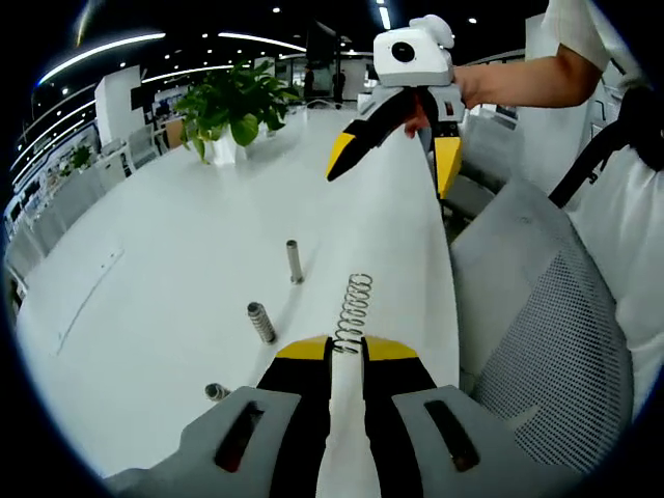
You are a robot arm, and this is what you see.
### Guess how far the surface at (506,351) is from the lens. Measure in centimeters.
16.4 centimeters

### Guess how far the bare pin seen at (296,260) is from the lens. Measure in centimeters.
23.9 centimeters

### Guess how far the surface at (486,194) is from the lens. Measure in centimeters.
120.8 centimeters

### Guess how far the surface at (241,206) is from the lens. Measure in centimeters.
38.7 centimeters

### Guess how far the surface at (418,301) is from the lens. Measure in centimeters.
24.7 centimeters

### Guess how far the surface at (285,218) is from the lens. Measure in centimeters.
36.2 centimeters

